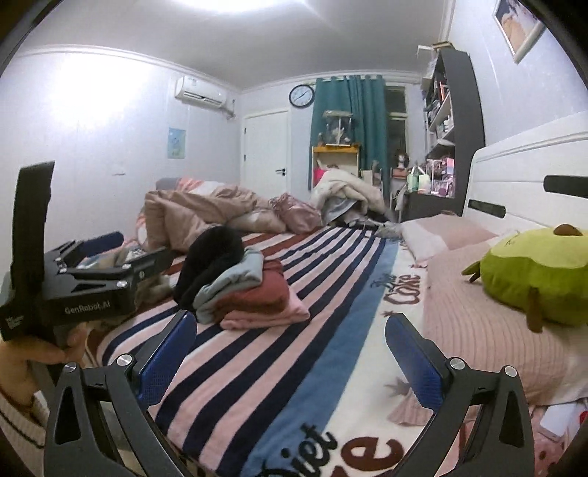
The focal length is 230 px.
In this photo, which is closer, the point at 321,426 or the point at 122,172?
the point at 321,426

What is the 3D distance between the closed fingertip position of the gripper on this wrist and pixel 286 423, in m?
0.228

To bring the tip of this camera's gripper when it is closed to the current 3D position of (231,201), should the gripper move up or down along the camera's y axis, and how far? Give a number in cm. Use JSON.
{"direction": "up", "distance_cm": 28.6}

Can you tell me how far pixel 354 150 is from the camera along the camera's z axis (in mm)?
2666

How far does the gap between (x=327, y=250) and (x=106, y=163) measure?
96.12 inches

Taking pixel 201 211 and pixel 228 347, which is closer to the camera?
pixel 228 347

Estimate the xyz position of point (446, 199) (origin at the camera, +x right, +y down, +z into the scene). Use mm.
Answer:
(1060, -337, 1252)

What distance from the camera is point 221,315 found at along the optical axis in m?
0.468

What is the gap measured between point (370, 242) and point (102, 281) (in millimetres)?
1159

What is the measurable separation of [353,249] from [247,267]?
2.207ft

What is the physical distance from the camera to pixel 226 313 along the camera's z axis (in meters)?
0.465

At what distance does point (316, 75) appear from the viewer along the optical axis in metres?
2.683

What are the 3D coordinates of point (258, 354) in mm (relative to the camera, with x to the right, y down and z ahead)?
(-58, 194, 382)

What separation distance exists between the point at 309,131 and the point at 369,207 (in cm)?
180.8

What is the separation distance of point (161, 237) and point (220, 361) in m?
0.667

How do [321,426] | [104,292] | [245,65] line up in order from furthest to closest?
[245,65], [321,426], [104,292]

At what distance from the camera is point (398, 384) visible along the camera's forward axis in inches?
11.52

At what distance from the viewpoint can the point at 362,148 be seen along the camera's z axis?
106.46 inches

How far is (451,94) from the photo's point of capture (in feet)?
3.257

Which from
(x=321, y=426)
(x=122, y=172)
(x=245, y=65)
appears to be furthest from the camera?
(x=245, y=65)

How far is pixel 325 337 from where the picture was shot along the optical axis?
1.429ft

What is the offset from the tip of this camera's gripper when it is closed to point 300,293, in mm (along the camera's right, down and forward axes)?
(25, 89, 500)

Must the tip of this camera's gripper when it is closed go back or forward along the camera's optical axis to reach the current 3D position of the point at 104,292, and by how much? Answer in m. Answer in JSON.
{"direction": "back", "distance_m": 0.023}

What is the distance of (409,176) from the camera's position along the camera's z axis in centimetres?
185.5

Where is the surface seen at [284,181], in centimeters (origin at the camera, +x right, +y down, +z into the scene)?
(-10.0, -106.5, 345.8)

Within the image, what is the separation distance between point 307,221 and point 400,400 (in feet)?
3.615

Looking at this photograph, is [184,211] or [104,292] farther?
[184,211]
